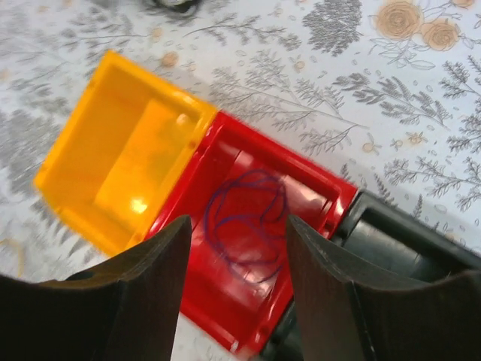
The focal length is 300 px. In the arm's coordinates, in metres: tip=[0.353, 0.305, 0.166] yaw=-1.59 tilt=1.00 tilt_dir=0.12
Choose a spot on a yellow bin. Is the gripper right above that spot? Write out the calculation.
Yellow bin: at (129, 139)
Spot straight below the gripper: (272, 219)
Error right in the picture ≈ -0.160 m
Error up in the picture ≈ 0.089 m
Picture right, in the arm's axes = (cos(yaw), sin(yaw)) = (cos(-1.59), sin(-1.59)) = (-0.019, -1.000)
Picture up, in the arm's axes = (-sin(yaw), cos(yaw)) = (1.000, -0.019)
Move = error right · picture right + error up · picture up = -0.160 · (-0.019, -1.000) + 0.089 · (1.000, -0.019) = (0.092, 0.158) m
Goal = tip + move = (0.353, 0.305) + (0.092, 0.158) = (0.445, 0.463) m
Length of the move = √(0.092² + 0.158²) = 0.183 m
Lined up (within 0.02 m)? 0.183 ≥ 0.02, so no
